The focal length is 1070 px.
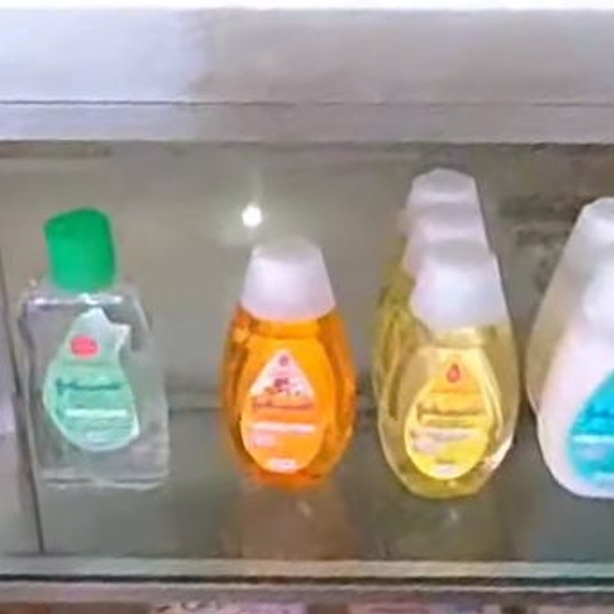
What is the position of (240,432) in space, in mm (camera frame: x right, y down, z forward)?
(-29, 53, 468)

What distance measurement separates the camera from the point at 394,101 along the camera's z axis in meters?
0.290

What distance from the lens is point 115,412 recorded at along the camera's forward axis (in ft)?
1.475

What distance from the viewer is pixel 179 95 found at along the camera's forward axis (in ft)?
0.954

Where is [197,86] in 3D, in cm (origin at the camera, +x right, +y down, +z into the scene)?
(-3.0, -6.1, 28.9)

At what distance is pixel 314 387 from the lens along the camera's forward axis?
46.4 cm

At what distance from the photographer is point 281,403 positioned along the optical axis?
0.454m

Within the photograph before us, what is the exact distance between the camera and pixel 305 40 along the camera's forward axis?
0.283 m

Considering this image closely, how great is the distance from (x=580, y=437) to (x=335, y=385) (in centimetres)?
10.7

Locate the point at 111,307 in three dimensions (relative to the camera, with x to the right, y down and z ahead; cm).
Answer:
(-8.3, 0.0, 45.6)

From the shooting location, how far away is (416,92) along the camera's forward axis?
0.288 m

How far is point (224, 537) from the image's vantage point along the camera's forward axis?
95.6 centimetres

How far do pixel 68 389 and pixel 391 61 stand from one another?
8.88 inches

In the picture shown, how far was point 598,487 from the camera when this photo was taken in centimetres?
47.9

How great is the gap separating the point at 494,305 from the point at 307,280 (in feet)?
0.254

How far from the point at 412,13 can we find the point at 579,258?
212mm

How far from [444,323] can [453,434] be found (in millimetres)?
51
